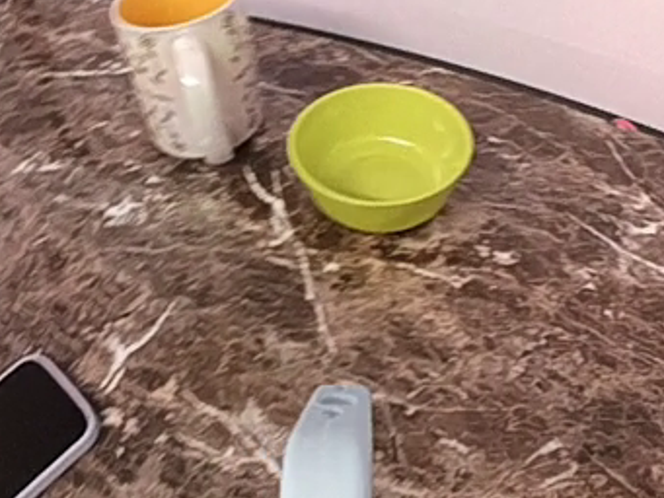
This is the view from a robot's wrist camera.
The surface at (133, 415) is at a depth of 35.6 cm.
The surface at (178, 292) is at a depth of 40.8 cm.
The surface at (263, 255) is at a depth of 42.2 cm.
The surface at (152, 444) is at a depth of 34.4 cm.
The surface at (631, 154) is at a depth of 46.6 cm.
